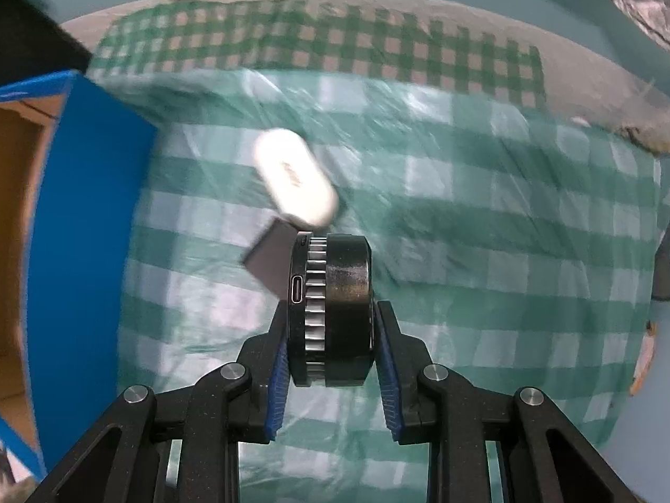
Prompt: I'd like the distance from the camera to the black puck-shaped gadget.
Response: Approx. 10.3 cm

Prompt: Please work out how wide the black puck-shaped gadget is.
Response: Approx. 2.7 cm

Prompt: Looking at this picture, how long is the black puck-shaped gadget?
Response: Approx. 5.4 cm

